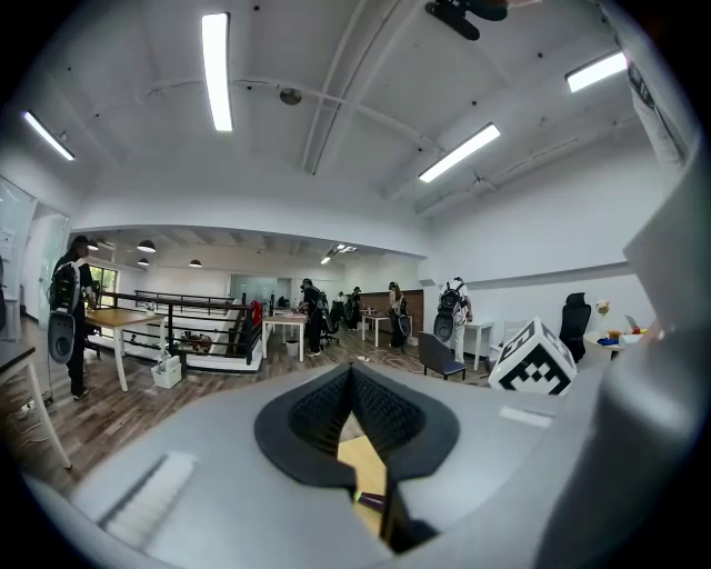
Estimate how far from the lens the point at 281,231 is. I need it in m. Number only. 2.62
Need depth of the point at 431,329 from the camera. I need it in m. Number only. 3.81
What distance is there between the point at 431,329 and the point at 456,215? I need it in m. Number only. 2.75
Guess how far the point at 216,262 is from the lens. I need it in m. Number only. 4.63
So how far is the point at 216,262 from the point at 330,256? I need it in m. Number only. 3.89
